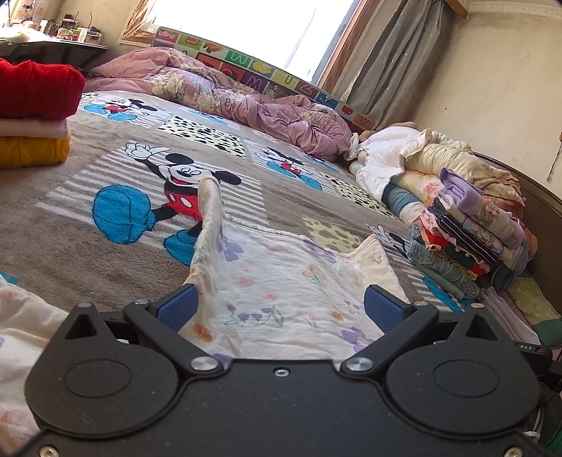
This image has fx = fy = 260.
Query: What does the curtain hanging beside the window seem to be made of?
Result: Fabric
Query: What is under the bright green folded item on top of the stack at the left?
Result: The top item is red, not green.
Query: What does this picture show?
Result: A black gripper with blue pads is at a white floral cloth on a bed with a Mickey Mouse sheet, with stacks of folded clothes on both sides and a rumpled pink blanket near the window.
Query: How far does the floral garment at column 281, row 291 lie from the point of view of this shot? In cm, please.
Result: 25.0
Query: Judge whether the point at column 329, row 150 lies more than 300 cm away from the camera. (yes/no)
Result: No
